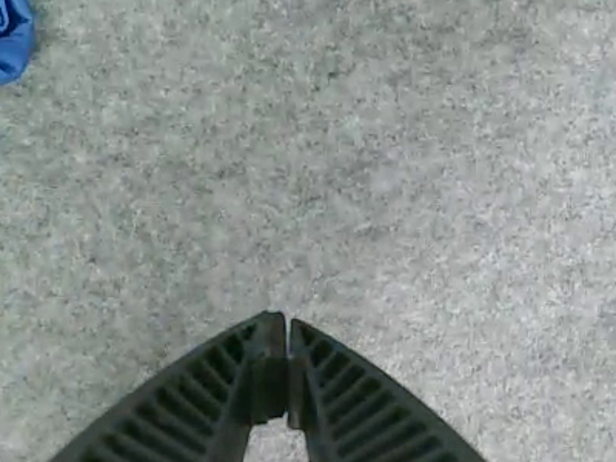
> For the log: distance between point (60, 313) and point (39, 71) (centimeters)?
I get 8.8 cm.
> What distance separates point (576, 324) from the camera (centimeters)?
Point (576, 324) sits about 28.4 cm away.
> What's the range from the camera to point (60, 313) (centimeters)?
Approximately 26.4 cm.
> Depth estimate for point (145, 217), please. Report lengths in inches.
Roughly 10.3 in.
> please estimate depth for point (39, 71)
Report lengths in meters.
Its depth is about 0.249 m.
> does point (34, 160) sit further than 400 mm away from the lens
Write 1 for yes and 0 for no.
0
